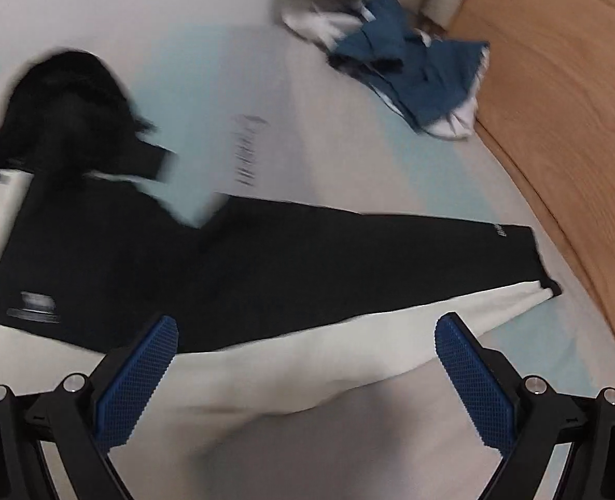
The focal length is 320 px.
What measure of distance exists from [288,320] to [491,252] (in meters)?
0.295

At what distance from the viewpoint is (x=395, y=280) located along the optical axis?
0.339 meters

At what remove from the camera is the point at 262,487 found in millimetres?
202

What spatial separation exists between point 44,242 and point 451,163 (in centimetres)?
61.4

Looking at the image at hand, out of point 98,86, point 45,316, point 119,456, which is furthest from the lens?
point 98,86

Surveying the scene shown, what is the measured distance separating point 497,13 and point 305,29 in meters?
0.443

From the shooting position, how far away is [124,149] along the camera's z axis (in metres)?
0.377

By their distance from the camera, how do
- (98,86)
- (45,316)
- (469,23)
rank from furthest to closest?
(469,23) → (98,86) → (45,316)

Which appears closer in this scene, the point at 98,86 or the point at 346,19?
the point at 98,86

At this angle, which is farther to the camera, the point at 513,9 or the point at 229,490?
the point at 513,9

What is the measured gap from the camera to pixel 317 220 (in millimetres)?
357

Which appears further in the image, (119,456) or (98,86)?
(98,86)

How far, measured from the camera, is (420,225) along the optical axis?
15.58 inches

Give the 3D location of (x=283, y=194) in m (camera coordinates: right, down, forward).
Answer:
(-0.030, -0.068, 0.398)

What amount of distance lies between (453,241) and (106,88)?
55.5cm

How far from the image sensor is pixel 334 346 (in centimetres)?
28.3

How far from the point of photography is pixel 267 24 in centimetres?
69.1

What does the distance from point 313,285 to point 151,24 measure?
2.484 feet

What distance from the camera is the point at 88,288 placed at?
0.849ft

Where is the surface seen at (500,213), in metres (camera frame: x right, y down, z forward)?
(0.320, -0.056, 0.469)

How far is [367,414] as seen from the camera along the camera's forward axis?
0.840ft

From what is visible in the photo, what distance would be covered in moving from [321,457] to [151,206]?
0.304m

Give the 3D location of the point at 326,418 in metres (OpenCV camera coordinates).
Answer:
(0.016, 0.143, 0.248)
